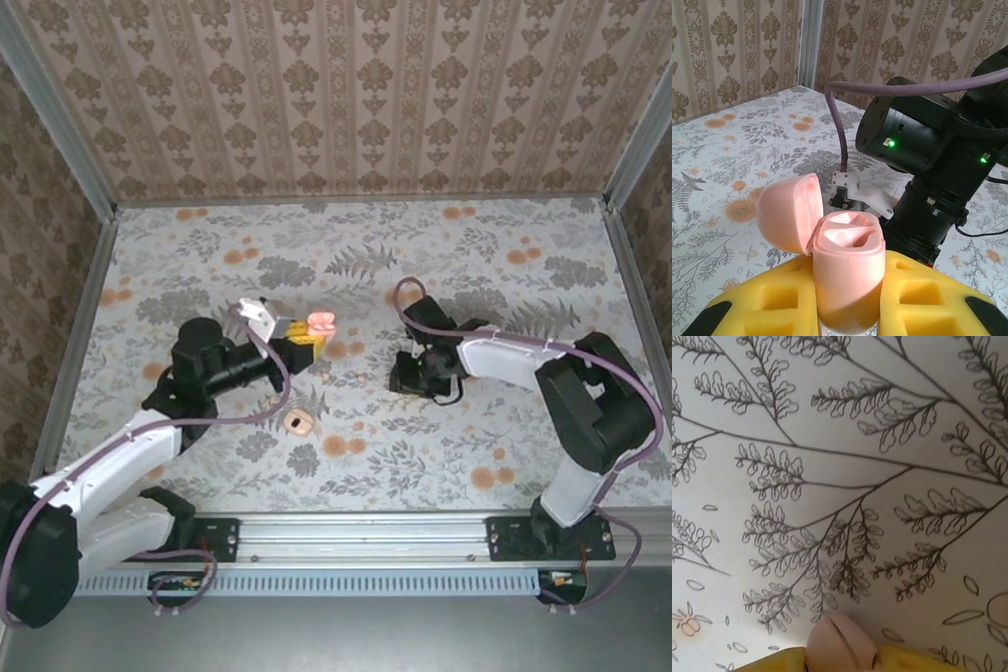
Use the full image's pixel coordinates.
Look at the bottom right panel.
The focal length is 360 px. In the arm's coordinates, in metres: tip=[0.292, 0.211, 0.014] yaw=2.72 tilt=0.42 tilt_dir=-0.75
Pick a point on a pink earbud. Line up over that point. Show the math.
Pink earbud: pixel (840, 648)
Going straight down, the gripper lands at: (842, 663)
Gap right in the picture ≈ 0.001 m
Gap up in the picture ≈ 0.007 m
Picture right, in the arm's axes = (cos(yaw), sin(yaw)) = (cos(2.72), sin(2.72)) = (-0.912, 0.409)
Picture up, in the arm's axes = (-sin(yaw), cos(yaw)) = (-0.409, -0.912)
Move = gap right × picture right + gap up × picture up = 0.001 × (-0.912, 0.409) + 0.007 × (-0.409, -0.912) = (-0.004, -0.006) m
Goal = tip + move = (0.292, 0.211) + (-0.004, -0.006) = (0.288, 0.205) m
Distance to move = √((-0.004)² + (-0.006)²) = 0.007 m
Already lined up (within 0.02 m)? 0.007 < 0.02, so yes
